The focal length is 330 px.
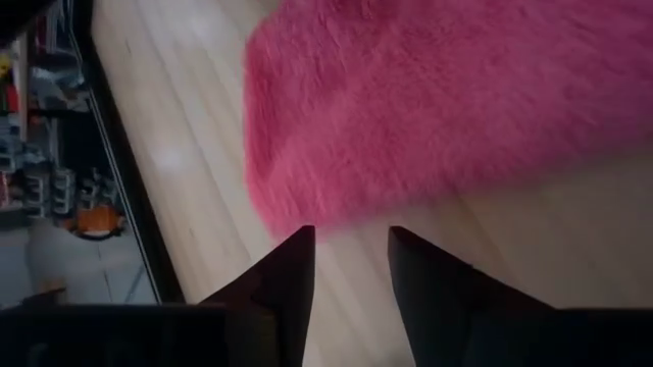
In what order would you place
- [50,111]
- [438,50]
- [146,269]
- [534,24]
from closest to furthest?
1. [534,24]
2. [438,50]
3. [146,269]
4. [50,111]

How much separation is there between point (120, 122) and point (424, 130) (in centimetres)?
37.9

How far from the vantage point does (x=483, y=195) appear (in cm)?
11.3

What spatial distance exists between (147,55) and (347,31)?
0.247m

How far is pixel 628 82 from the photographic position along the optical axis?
8.5 cm

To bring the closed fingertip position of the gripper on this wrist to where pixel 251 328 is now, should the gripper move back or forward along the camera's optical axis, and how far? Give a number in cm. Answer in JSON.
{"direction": "back", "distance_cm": 6.7}

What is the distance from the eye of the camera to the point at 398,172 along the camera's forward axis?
0.437ft

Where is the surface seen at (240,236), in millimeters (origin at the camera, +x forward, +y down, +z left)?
(224, 33, 60)

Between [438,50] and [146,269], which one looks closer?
[438,50]

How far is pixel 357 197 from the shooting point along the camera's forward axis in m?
0.148

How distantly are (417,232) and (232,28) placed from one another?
0.556ft

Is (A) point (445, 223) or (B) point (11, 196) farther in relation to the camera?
(B) point (11, 196)

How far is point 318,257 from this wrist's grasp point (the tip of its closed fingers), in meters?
0.067

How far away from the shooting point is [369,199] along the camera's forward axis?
14.4 centimetres

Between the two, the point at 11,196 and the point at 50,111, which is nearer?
the point at 50,111

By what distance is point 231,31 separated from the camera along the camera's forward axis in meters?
0.207

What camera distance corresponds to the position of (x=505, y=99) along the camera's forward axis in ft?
0.336

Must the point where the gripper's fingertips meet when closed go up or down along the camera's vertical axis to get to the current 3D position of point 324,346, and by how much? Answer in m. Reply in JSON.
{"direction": "down", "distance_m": 0.066}

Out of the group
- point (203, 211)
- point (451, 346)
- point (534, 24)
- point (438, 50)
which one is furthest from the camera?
point (203, 211)

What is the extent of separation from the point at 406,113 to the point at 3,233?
4068 millimetres

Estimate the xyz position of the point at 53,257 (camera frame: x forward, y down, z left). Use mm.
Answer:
(3028, 655, 2554)

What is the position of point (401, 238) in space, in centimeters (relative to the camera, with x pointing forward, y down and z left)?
(9.5, 1.5, -2.1)

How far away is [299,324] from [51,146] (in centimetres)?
253.5

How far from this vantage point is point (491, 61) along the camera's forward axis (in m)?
0.105

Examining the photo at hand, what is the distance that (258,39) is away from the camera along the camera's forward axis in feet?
0.602

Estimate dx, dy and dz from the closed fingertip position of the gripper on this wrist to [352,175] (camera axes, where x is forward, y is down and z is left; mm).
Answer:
(39, -24, 0)

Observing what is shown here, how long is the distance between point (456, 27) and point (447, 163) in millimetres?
47
